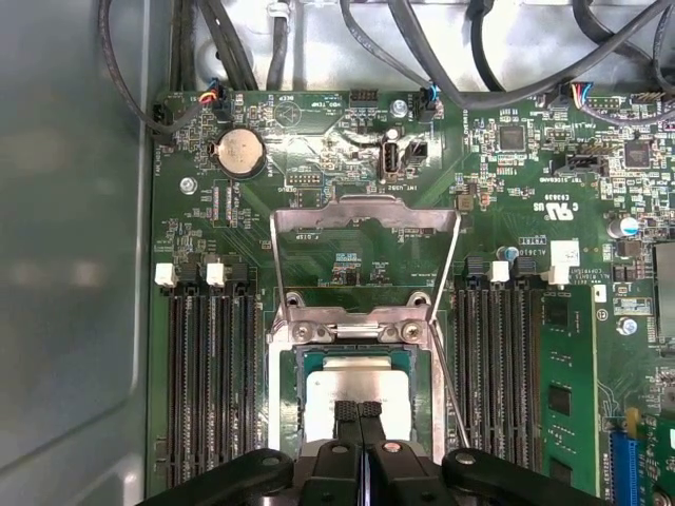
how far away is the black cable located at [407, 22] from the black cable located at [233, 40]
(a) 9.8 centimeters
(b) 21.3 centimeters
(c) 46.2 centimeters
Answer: a
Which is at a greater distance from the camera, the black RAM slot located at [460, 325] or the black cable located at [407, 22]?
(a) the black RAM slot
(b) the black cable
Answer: a
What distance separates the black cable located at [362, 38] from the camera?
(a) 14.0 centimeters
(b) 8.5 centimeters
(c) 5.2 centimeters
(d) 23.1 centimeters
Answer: a
